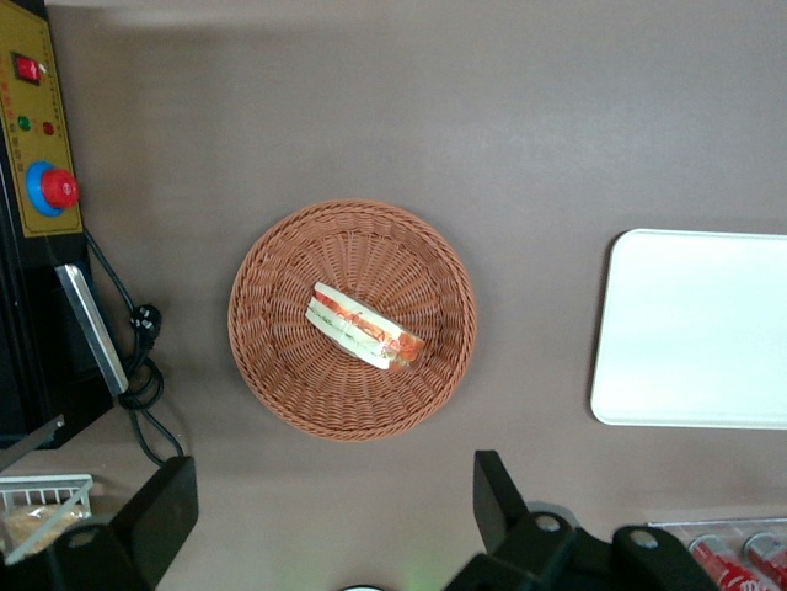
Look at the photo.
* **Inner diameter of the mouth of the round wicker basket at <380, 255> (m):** 0.277
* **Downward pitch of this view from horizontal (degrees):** 79
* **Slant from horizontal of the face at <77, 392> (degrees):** 88
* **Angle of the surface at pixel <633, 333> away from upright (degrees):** 90
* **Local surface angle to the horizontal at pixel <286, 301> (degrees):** 4
